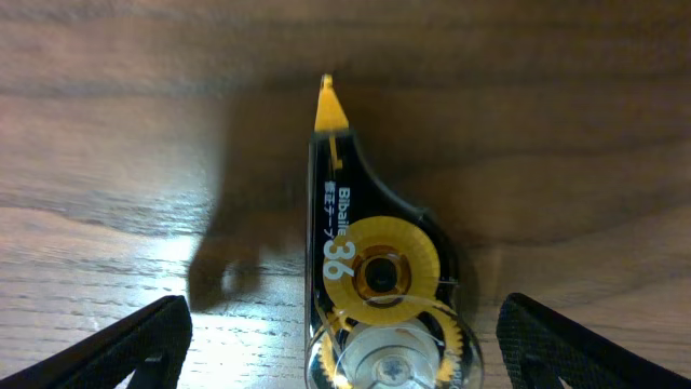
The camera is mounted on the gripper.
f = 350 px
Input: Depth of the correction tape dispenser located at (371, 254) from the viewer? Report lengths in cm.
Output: 8.2 centimeters.
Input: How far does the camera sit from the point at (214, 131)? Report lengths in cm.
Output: 8.9 centimeters.
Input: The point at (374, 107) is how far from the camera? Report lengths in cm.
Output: 8.7 centimeters.
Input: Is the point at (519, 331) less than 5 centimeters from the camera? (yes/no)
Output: No.
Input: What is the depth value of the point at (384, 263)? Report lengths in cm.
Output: 8.3 centimeters.
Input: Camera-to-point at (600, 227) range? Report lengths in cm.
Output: 9.5 centimeters.
